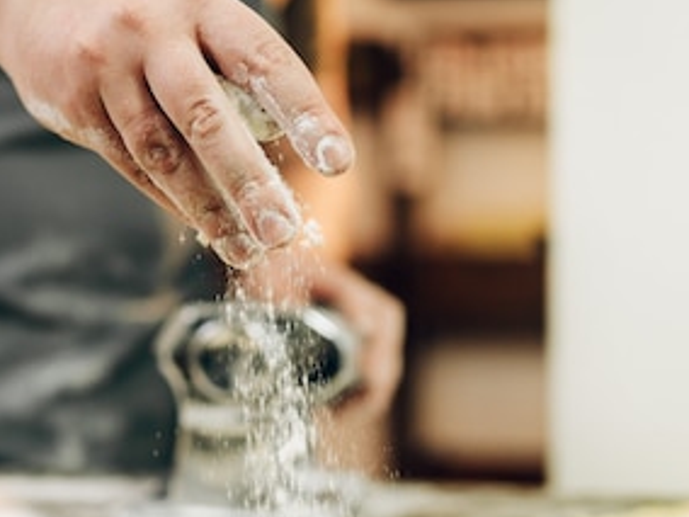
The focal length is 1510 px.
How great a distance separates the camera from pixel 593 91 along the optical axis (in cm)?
244

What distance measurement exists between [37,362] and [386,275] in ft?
8.40

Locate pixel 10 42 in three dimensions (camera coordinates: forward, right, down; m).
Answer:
(0.91, -0.20, -0.13)

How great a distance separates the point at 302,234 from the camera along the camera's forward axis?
0.90m

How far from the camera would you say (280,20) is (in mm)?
1819

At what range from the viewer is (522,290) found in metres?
4.00

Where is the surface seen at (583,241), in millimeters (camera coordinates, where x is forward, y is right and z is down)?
(2458, 378, -26)

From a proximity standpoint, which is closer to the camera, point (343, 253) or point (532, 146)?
point (343, 253)

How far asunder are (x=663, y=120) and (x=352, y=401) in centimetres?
119

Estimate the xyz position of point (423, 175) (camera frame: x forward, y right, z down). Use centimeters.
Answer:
(420, 21, -22)

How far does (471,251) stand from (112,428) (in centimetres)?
265

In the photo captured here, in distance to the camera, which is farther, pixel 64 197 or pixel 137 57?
pixel 64 197

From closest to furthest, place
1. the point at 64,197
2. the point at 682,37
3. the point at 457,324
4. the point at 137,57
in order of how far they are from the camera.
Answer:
the point at 137,57 → the point at 64,197 → the point at 682,37 → the point at 457,324

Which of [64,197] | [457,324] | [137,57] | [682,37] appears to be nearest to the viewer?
[137,57]

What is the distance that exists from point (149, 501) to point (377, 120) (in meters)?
3.12

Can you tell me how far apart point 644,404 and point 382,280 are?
1662 mm

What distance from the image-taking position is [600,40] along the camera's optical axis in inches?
95.8

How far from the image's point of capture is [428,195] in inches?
167

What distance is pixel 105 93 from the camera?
0.83 metres

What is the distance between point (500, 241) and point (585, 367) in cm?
178

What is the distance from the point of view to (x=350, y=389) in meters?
1.35

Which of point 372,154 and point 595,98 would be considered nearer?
point 595,98

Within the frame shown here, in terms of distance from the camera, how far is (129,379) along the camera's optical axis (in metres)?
1.57
